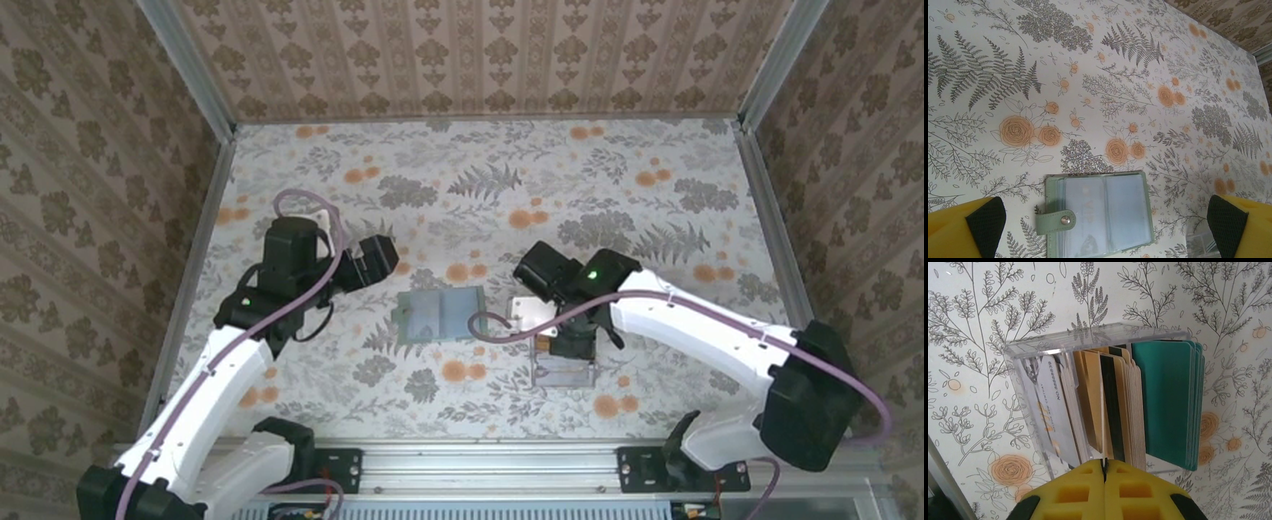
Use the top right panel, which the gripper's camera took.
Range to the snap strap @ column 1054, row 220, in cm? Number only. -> 23.2
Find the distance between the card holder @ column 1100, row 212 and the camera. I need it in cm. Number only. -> 27.4
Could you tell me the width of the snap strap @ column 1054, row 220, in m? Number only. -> 0.021
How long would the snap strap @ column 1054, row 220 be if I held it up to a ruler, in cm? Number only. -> 4.5
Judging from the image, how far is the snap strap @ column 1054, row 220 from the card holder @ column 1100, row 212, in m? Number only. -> 0.066
